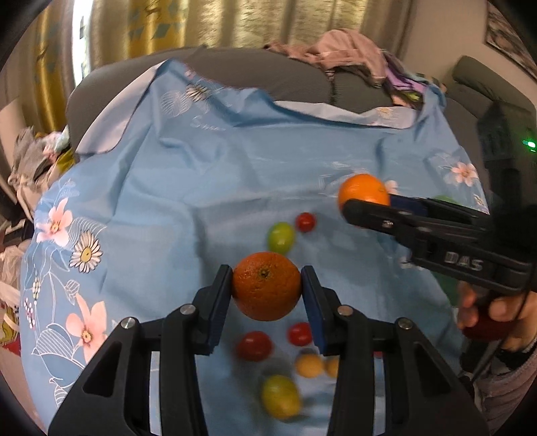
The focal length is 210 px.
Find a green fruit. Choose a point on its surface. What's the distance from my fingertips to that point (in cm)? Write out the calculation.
Where the fingertips would meet: pixel (268, 272), depth: about 13.1 cm
Green fruit: pixel (280, 238), depth: about 23.6 cm
Forward = object depth - fingertip depth = 23.6 - 13.1 = 10.5 cm
Right of the fingertips: about 1.3 cm
Down from the fingertips: about -1.3 cm
Distance = sqrt(forward^2 + right^2 + down^2) = sqrt(10.5^2 + 1.3^2 + (-1.3)^2) = 10.7 cm
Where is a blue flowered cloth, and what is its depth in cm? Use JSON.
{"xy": [183, 179], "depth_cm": 30.0}
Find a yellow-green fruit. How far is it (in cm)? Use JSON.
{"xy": [277, 395], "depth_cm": 12.1}
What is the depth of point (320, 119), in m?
0.522
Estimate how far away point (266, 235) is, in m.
0.266
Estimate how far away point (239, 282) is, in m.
0.104
